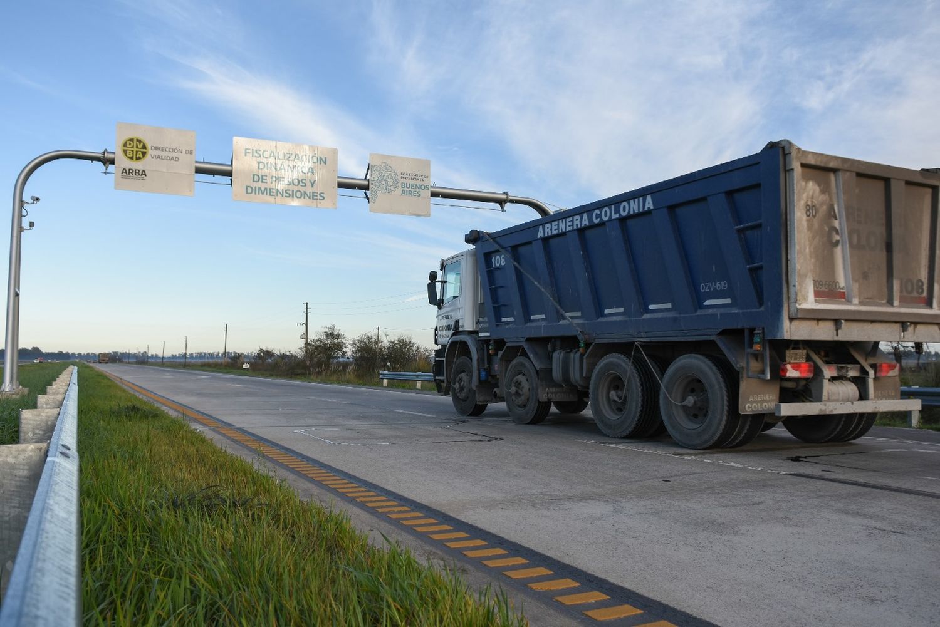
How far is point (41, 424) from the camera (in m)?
6.305
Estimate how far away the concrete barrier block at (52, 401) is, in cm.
857.0
